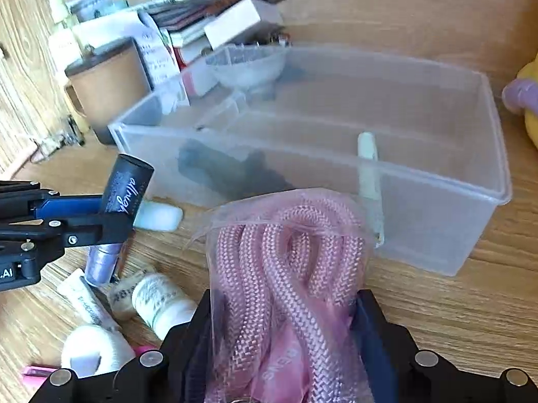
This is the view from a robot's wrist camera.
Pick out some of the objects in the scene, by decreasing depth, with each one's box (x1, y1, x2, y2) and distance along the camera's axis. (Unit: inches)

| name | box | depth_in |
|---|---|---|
| clear plastic bin | [110, 46, 511, 275] | 12.7 |
| brown cup | [65, 38, 150, 145] | 10.9 |
| white plastic bottle | [132, 273, 196, 340] | 6.1 |

